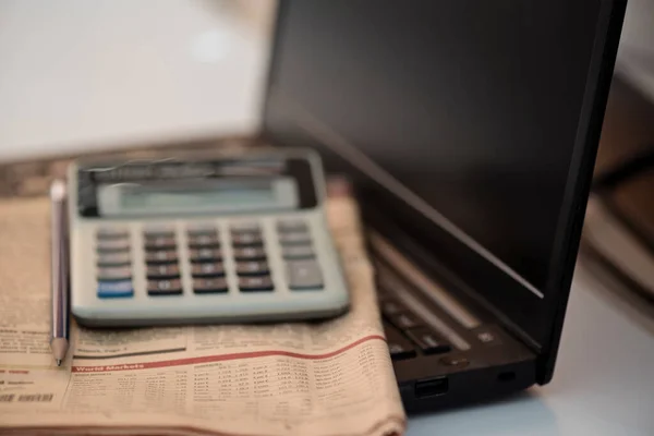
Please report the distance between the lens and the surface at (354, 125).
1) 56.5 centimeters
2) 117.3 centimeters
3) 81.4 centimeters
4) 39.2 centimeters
1) 56.5 centimeters
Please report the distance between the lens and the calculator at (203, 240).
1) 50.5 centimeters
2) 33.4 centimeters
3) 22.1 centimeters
1) 50.5 centimeters
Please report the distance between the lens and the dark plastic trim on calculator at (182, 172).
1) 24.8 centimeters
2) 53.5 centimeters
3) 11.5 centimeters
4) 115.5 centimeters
2) 53.5 centimeters
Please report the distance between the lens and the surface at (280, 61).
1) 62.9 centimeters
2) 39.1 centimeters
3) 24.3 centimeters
1) 62.9 centimeters
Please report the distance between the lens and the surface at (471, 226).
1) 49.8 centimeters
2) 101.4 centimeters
1) 49.8 centimeters
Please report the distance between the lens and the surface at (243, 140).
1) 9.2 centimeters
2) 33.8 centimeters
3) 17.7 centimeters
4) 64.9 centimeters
4) 64.9 centimeters
